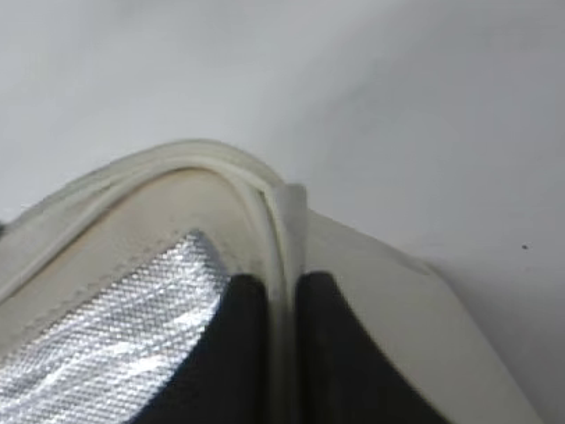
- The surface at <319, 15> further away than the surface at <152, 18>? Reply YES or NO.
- NO
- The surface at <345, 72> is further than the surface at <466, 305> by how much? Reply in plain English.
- by 5.3 centimeters
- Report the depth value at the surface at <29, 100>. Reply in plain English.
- Somewhere near 40.4 centimeters.
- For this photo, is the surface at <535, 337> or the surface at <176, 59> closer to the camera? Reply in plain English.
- Looks like the surface at <535, 337>.
